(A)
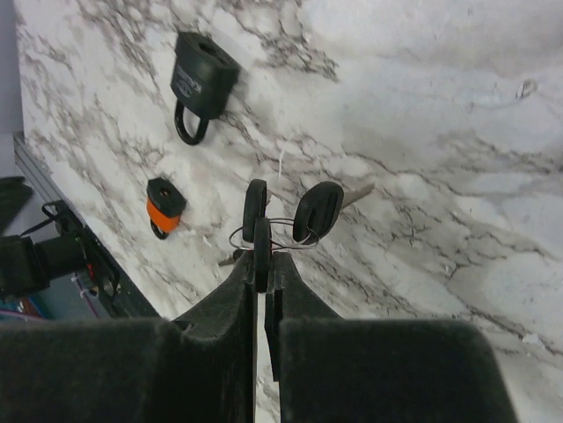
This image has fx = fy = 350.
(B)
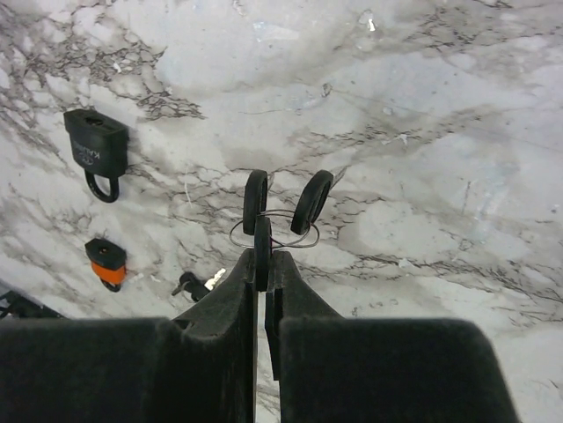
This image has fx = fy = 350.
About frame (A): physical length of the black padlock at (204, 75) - 8.6 centimetres
